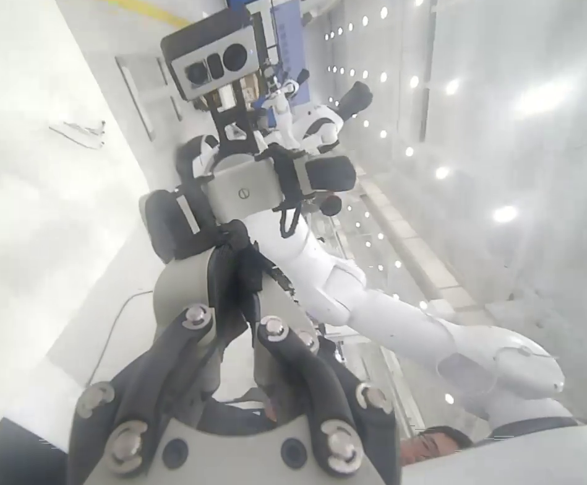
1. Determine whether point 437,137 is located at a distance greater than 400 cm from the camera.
Yep
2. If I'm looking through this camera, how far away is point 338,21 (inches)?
259.6 in
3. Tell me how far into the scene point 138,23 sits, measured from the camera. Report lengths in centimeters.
196.1 cm
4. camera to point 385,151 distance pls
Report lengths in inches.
280.7 in
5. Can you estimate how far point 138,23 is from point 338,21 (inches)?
234.4 in
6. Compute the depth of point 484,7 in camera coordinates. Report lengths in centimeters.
440.2 cm
